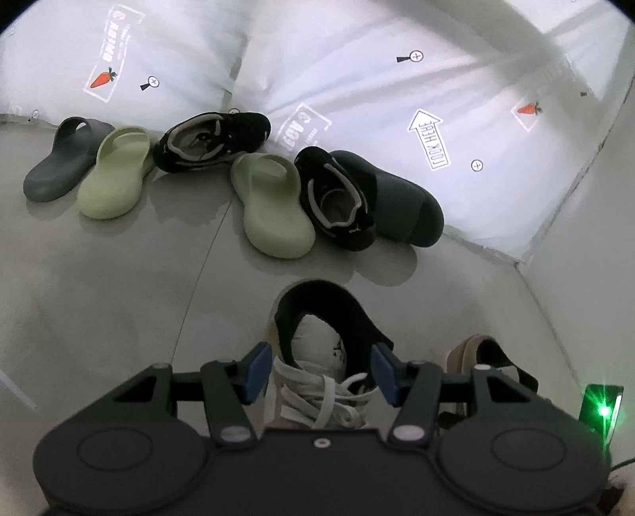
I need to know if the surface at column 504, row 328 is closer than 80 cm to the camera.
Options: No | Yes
Yes

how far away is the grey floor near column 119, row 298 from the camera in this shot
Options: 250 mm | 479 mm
250 mm

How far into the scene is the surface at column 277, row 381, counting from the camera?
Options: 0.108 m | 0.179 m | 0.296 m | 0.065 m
0.179 m

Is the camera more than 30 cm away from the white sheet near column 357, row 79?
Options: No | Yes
Yes

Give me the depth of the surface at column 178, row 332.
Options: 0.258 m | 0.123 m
0.258 m

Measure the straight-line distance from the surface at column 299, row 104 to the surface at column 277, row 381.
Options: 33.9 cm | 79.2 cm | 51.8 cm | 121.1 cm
51.8 cm

